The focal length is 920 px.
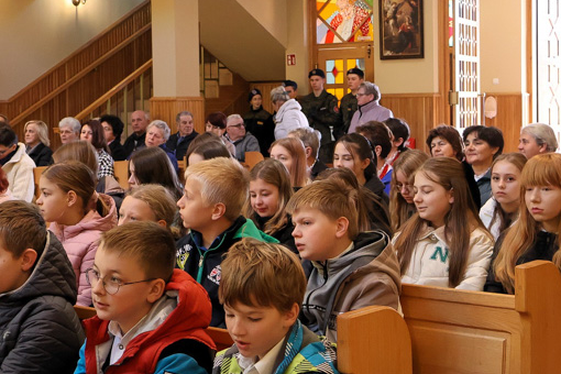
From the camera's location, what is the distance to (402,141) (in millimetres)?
7079

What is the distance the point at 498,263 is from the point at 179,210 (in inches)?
48.5

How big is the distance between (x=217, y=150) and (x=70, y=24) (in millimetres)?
10745

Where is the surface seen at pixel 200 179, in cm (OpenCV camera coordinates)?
(-29, -3, 331)

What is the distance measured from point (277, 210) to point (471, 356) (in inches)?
57.1

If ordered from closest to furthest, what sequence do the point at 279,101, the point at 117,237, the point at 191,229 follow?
the point at 117,237 → the point at 191,229 → the point at 279,101

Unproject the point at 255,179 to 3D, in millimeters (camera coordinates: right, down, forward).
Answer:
(-112, -33, 4180)

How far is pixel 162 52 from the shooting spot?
1232 cm

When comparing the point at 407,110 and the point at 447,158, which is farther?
the point at 407,110

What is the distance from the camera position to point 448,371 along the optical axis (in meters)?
3.00

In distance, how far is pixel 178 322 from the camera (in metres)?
2.48

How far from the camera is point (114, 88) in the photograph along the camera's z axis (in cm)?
1370

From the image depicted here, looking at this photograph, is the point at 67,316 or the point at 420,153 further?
the point at 420,153

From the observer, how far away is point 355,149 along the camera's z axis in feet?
17.6

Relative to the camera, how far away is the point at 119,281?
8.05 ft

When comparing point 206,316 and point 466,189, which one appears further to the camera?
point 466,189

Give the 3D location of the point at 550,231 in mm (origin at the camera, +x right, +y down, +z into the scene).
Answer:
(981, 161, 3403)

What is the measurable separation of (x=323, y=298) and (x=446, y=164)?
1063 millimetres

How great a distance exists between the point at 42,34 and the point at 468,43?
6.84 metres

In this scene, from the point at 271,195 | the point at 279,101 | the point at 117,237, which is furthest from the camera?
the point at 279,101

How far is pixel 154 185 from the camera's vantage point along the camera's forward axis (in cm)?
392

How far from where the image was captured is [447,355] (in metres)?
3.01

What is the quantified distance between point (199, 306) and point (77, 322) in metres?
0.44
